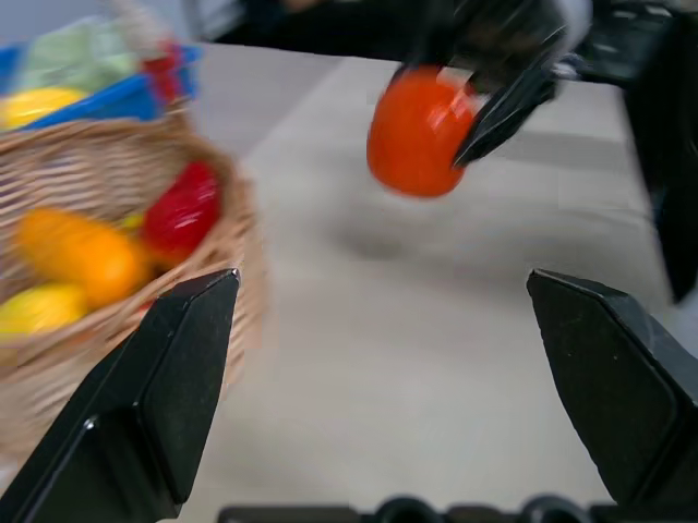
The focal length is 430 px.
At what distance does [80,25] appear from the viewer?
537 mm

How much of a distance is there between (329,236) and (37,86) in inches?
16.25

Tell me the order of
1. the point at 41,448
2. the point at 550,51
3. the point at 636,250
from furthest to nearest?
1. the point at 636,250
2. the point at 550,51
3. the point at 41,448

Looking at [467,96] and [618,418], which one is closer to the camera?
[618,418]

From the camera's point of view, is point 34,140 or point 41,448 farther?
point 34,140

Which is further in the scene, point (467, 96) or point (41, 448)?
point (467, 96)

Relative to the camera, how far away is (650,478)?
63 millimetres

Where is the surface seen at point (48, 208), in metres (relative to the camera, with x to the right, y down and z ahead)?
(-0.209, -0.037, 0.298)

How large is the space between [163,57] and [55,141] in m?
0.106

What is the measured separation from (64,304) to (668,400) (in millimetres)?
282

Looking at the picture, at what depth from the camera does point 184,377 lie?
7.1 cm

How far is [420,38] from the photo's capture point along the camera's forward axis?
0.258m

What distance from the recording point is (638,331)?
6.8 centimetres

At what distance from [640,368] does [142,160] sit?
316mm

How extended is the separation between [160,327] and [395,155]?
0.189 metres

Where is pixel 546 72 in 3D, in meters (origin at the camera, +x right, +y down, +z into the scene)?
(0.101, -0.096, 0.216)

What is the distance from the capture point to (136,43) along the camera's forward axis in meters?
0.232

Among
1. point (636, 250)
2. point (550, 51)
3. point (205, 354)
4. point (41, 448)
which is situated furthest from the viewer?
point (636, 250)

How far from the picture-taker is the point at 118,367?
64 millimetres

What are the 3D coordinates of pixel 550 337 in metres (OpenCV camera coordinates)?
(0.044, 0.016, 0.092)

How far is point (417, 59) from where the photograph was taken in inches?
10.25

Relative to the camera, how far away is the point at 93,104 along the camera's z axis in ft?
1.412

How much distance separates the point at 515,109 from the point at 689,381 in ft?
0.620
